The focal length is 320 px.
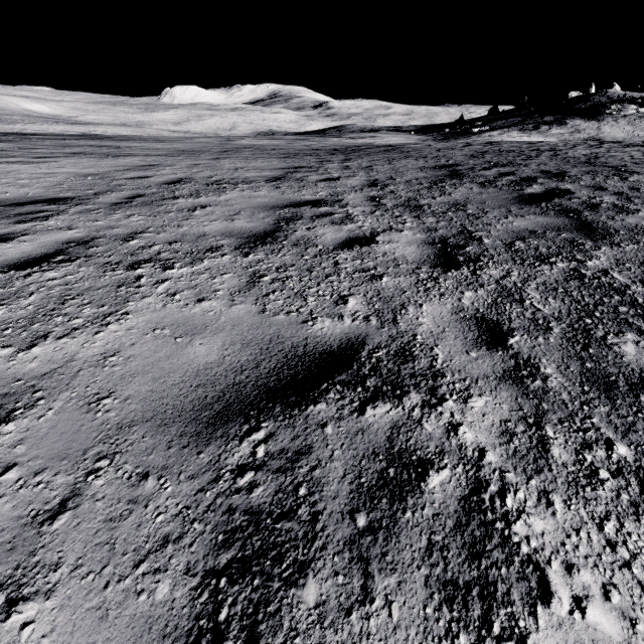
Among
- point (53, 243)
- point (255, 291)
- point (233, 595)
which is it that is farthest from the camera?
point (53, 243)

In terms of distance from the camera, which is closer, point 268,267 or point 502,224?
point 268,267

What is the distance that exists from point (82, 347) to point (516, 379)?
2.68 m

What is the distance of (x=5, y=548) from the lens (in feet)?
3.67

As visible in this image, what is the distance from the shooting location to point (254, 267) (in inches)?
124

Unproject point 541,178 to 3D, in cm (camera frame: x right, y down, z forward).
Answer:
(465, -304, 682)

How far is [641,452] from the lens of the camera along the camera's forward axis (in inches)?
59.7

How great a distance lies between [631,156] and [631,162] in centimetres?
240

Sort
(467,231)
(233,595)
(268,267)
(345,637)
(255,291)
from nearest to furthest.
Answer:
(345,637)
(233,595)
(255,291)
(268,267)
(467,231)

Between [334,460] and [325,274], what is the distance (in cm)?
194

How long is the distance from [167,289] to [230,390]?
4.63 feet

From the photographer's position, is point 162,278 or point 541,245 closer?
point 162,278

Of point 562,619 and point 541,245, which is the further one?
point 541,245

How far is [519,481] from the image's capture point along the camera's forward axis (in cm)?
138

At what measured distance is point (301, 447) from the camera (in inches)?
58.4

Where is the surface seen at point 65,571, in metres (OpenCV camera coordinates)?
(-0.85, 0.83, 1.07)

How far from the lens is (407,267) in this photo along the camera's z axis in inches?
128

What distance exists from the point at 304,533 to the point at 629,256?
421cm

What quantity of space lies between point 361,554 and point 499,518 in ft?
1.85

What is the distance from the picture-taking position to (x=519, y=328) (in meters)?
2.36

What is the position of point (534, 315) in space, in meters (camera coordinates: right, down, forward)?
(1.66, -0.05, 2.52)

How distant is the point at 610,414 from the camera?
1.70 meters

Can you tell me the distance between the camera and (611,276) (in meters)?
3.02
